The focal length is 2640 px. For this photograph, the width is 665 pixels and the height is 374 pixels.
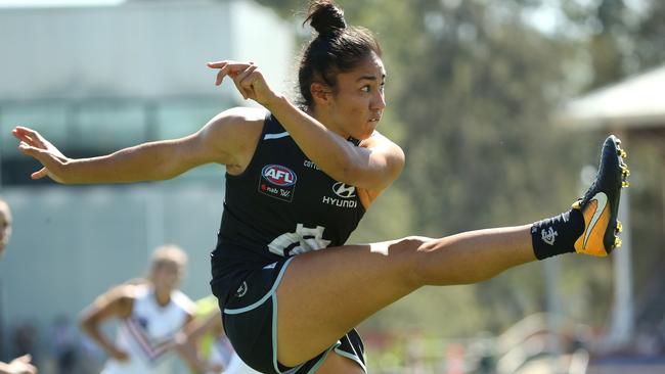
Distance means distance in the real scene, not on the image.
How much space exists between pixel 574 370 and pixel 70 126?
8.18 m

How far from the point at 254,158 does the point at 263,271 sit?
18.8 inches

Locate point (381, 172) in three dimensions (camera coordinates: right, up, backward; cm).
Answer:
(20, 6, -1078)

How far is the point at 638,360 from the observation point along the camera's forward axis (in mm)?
36812

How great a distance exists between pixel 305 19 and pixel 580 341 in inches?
1034

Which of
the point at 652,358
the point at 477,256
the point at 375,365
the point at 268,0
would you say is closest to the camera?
the point at 477,256

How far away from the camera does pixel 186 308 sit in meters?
20.0

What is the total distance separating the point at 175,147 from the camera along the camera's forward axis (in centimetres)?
1094

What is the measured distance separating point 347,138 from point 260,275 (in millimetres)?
722

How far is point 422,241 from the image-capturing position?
1062cm

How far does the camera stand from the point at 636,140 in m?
47.5

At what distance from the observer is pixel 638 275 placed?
70.6 m

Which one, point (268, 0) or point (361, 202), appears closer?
point (361, 202)

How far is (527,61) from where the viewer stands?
79.8 metres

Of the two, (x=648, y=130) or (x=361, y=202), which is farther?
(x=648, y=130)

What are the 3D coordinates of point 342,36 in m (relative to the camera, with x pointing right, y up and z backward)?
(0.04, 0.64, -11.25)

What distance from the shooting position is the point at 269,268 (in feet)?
36.1

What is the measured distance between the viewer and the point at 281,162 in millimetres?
10906

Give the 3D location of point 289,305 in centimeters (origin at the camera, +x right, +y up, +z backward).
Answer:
(-18, -48, -1084)

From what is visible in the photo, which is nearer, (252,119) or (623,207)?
(252,119)

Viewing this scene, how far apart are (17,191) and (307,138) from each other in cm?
2945

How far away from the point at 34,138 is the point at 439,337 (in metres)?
64.4

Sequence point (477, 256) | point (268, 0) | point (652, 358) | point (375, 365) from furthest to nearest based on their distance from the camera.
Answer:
point (268, 0) → point (375, 365) → point (652, 358) → point (477, 256)
